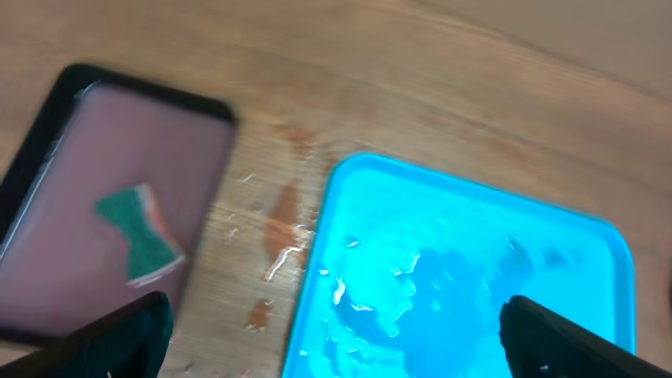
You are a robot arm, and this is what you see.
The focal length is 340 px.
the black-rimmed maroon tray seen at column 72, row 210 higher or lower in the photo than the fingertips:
higher
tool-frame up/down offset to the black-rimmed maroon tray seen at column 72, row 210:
down: 10 centimetres
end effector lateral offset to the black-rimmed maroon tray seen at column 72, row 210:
left: 27 centimetres
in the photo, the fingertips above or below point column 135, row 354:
above
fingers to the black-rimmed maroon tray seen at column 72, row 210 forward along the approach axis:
23 centimetres
